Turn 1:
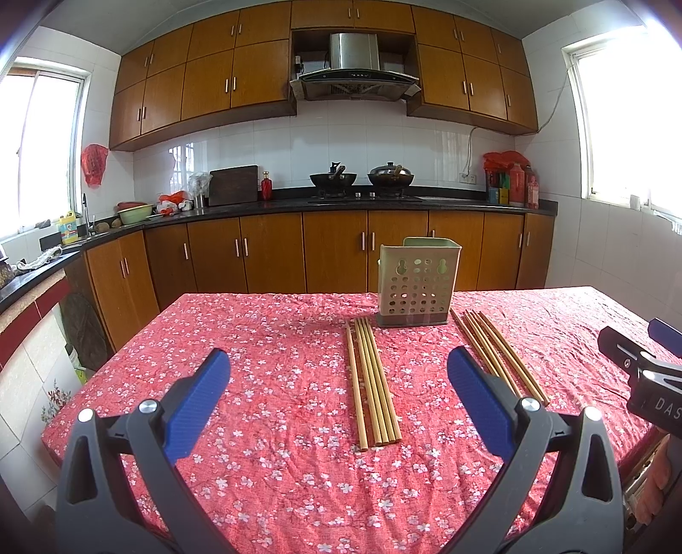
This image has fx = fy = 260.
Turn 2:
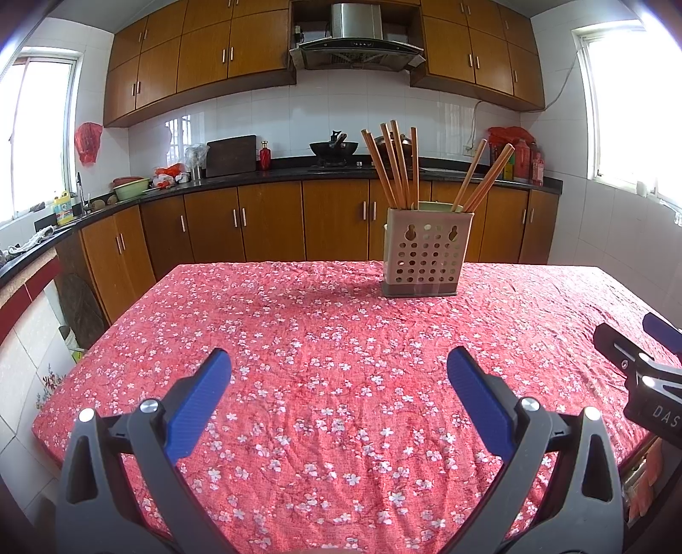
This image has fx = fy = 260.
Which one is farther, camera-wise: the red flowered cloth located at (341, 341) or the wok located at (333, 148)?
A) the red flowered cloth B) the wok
B
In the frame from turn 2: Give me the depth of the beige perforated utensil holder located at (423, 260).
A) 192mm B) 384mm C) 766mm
B
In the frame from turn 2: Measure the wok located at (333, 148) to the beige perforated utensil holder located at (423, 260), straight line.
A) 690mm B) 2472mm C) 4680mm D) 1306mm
D
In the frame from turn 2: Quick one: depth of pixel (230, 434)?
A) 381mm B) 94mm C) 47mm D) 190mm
D
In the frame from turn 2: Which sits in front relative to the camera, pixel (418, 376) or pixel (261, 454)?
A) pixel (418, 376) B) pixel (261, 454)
B
